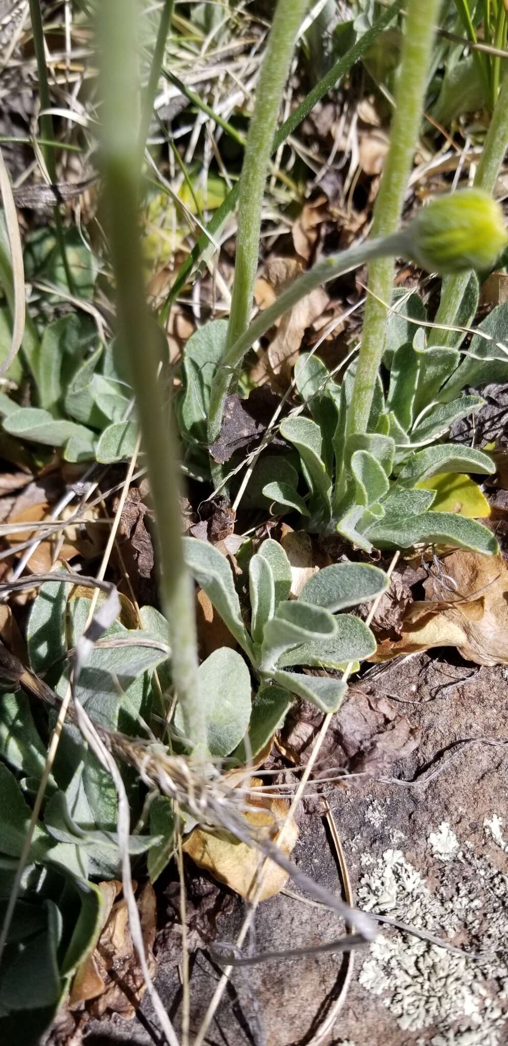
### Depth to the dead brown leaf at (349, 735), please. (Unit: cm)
31.6 cm

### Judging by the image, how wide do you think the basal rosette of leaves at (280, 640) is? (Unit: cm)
5.9 cm

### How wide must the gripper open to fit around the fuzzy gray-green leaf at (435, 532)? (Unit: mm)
9 mm

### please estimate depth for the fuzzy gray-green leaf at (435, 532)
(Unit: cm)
31.3 cm

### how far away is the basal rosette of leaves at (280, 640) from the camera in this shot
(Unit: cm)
28.1 cm

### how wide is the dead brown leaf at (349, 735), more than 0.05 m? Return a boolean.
false

